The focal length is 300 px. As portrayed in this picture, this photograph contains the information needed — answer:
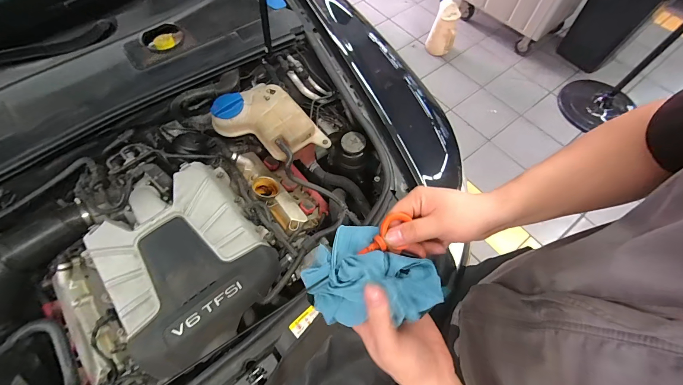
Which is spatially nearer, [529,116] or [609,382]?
[609,382]

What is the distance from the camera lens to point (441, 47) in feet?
7.328

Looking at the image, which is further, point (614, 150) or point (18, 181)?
point (18, 181)

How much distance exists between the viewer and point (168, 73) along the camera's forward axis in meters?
0.818

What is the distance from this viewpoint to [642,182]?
12.63 inches

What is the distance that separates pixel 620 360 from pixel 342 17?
1.180 meters

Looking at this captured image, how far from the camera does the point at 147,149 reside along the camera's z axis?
0.766m

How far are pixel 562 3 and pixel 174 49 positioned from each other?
7.996ft

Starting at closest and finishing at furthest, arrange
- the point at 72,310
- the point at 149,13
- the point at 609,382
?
the point at 609,382, the point at 72,310, the point at 149,13

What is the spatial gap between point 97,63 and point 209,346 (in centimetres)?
79.2

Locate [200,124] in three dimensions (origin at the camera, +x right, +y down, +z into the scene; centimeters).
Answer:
(-43.1, -20.7, 91.7)

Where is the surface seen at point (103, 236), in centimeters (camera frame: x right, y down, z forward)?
(-53.3, 9.9, 67.1)

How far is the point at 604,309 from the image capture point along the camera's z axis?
210mm

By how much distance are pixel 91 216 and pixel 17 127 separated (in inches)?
11.29

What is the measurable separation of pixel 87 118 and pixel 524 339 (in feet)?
3.278

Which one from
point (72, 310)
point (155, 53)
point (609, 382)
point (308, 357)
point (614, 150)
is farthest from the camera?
point (155, 53)

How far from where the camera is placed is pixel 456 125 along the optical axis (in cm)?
189.6

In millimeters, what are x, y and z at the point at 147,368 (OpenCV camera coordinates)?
(-391, 354, 602)

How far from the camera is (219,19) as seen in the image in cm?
94.0

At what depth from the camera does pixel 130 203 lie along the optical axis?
70.8cm

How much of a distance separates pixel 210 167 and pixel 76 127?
331mm

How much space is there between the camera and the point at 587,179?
0.329 metres
